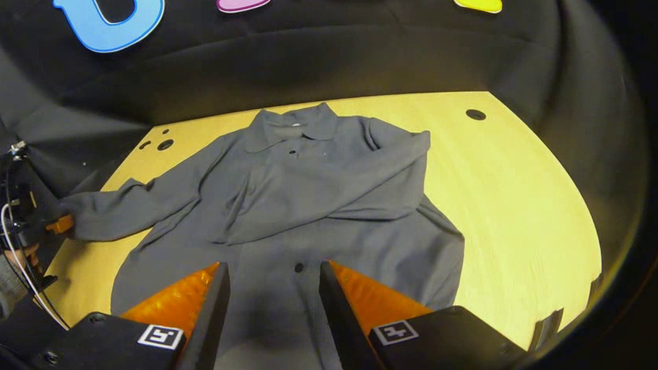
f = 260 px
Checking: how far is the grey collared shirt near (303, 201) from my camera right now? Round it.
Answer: The z-distance from the camera to the grey collared shirt near (303, 201) is 0.40 metres.
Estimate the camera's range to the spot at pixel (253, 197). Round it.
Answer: In camera coordinates, the spot at pixel (253, 197) has a depth of 0.42 metres.
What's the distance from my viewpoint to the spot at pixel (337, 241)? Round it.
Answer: Looking through the camera, the spot at pixel (337, 241) is about 0.36 metres away.
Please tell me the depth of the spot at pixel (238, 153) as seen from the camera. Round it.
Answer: The range from the camera to the spot at pixel (238, 153) is 0.54 metres.
